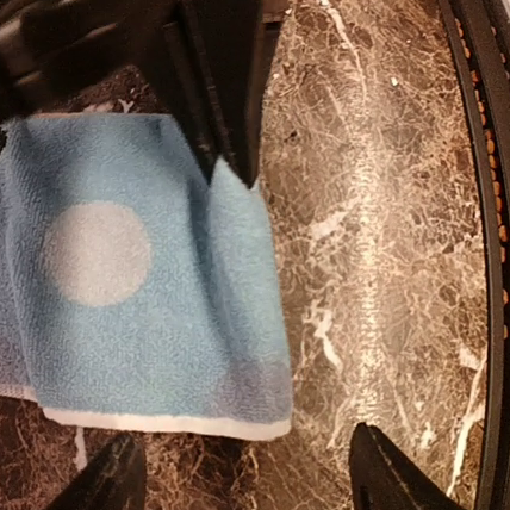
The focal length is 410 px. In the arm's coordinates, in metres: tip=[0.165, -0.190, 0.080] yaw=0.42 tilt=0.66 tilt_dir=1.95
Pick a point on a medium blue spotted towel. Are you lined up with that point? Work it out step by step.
Medium blue spotted towel: pixel (60, 262)
Going straight down, the gripper lands at: (243, 414)
Gap right in the image ~ -0.072 m
Gap up in the image ~ 0.056 m
Image right, in the arm's axes = (cos(yaw), sin(yaw)) = (cos(0.42), sin(0.42)) = (0.913, 0.408)
Image up, in the arm's axes = (-sin(yaw), cos(yaw)) = (-0.408, 0.913)
Move = gap right * image right + gap up * image up = -0.072 * (0.913, 0.408) + 0.056 * (-0.408, 0.913) = (-0.089, 0.022) m
Goal = tip + move = (0.165, -0.190) + (-0.089, 0.022) = (0.076, -0.168) m
Distance to move = sqrt((-0.089)**2 + 0.022**2) = 0.092 m
Lined up (within 0.02 m)? 0.092 >= 0.02, so no
